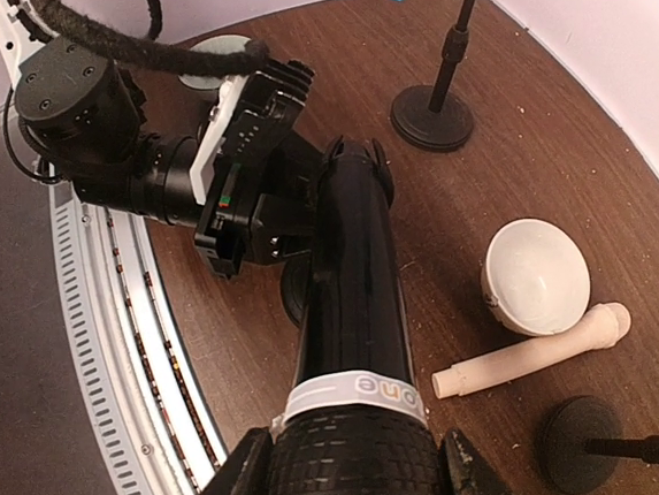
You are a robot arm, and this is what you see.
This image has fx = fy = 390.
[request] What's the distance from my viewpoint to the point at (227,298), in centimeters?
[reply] It's about 38.3 cm away.
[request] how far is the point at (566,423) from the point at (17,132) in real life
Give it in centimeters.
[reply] Roughly 83.7 cm in a straight line.
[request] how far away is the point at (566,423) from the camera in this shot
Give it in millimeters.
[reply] It's about 313 mm away.
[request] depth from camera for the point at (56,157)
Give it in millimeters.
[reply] Roughly 172 mm from the viewpoint.
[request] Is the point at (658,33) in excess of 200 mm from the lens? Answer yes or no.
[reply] Yes.
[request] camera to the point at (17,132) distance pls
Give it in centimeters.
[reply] Around 47.3 cm.
